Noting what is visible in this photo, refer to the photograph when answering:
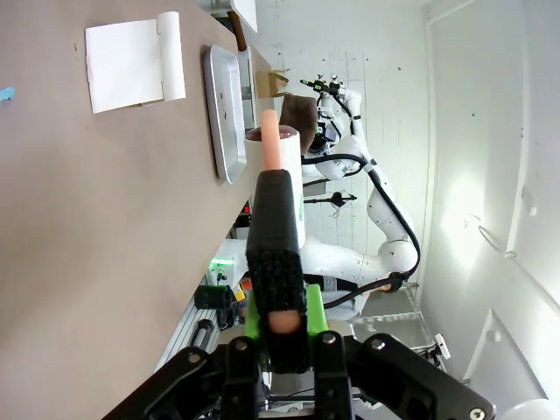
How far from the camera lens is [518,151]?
1.90m

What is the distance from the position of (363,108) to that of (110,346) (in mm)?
3960

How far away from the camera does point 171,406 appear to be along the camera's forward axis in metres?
0.09

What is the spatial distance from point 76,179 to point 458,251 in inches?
139.10

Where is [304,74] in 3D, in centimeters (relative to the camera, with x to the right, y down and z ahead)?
(23.4, -193.0, 372.3)

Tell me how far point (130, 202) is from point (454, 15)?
3595mm

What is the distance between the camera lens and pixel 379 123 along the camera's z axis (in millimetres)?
3739

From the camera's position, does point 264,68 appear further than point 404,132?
No

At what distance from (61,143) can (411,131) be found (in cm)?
404.7

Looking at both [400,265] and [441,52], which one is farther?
[441,52]

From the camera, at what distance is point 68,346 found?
0.24 m

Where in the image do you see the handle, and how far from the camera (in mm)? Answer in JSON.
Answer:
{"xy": [282, 320], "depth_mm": 121}

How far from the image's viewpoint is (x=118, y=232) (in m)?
0.35

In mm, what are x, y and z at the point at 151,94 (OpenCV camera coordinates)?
(-156, -151, 321)

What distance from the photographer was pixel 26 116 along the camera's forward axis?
0.19m

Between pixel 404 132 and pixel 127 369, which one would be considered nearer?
pixel 127 369

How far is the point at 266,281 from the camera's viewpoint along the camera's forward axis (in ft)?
0.38

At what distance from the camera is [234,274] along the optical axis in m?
1.10
